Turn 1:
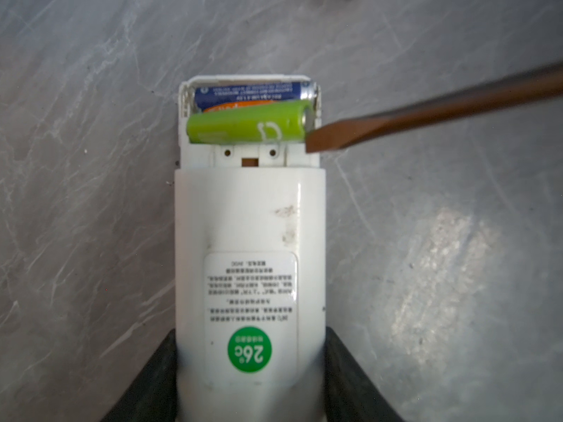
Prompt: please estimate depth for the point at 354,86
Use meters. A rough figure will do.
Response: 0.09 m

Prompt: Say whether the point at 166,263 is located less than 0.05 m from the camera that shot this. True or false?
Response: false

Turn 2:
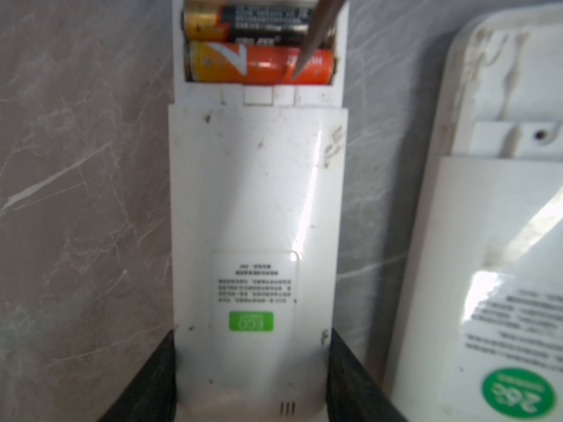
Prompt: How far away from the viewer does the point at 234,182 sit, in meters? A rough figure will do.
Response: 0.07 m

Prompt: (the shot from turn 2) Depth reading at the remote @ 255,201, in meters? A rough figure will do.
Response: 0.07 m

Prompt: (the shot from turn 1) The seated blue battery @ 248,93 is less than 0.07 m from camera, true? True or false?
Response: false

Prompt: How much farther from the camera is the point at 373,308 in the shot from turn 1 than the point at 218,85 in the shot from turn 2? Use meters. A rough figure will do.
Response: 0.03 m

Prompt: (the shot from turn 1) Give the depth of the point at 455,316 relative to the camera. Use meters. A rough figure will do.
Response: 0.09 m

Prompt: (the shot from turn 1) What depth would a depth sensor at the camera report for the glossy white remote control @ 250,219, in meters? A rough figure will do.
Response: 0.08 m

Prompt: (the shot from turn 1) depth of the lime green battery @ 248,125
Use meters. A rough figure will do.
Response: 0.08 m

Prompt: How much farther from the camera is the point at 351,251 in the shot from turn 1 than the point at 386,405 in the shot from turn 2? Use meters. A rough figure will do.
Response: 0.03 m

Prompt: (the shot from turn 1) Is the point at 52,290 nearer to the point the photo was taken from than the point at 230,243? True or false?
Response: false

